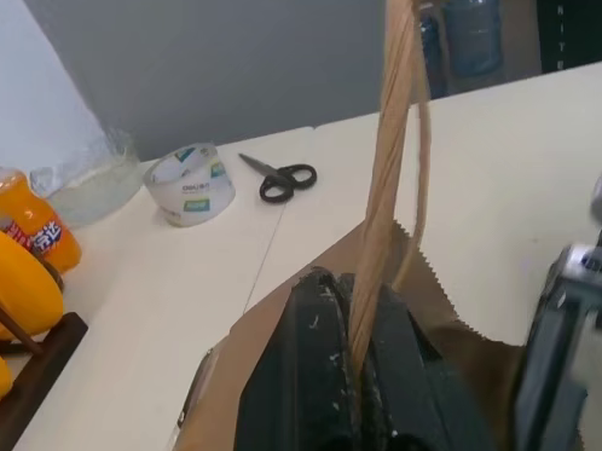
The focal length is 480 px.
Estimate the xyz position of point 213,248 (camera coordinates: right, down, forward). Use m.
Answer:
(-0.088, 0.024, 0.479)

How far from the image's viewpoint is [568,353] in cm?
12.5

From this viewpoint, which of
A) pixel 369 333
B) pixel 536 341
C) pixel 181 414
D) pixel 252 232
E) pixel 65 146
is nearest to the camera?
pixel 369 333

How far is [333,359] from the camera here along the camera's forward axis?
2.55 inches

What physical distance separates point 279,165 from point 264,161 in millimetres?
32

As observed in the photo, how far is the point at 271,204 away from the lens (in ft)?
1.67

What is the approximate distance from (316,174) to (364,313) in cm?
44.9

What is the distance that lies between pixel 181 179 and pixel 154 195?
45 millimetres

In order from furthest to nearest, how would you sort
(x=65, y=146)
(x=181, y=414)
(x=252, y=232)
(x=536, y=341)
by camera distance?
(x=65, y=146)
(x=252, y=232)
(x=181, y=414)
(x=536, y=341)

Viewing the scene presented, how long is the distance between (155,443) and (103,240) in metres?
0.32

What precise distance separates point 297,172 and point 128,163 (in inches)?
9.80

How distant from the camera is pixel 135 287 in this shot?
0.47m

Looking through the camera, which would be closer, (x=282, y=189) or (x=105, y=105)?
(x=282, y=189)

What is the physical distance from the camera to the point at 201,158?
542mm

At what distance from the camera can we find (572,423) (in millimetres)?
117

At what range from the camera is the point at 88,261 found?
0.54 m

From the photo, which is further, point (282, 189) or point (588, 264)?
point (282, 189)

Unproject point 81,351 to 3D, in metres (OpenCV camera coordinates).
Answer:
(-0.196, 0.113, 0.417)

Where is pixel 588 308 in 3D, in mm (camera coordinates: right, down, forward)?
(80, 23, 131)

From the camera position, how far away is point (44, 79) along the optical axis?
717 millimetres

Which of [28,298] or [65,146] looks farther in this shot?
[65,146]

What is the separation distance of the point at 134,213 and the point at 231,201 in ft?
0.47

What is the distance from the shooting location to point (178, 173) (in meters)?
0.55
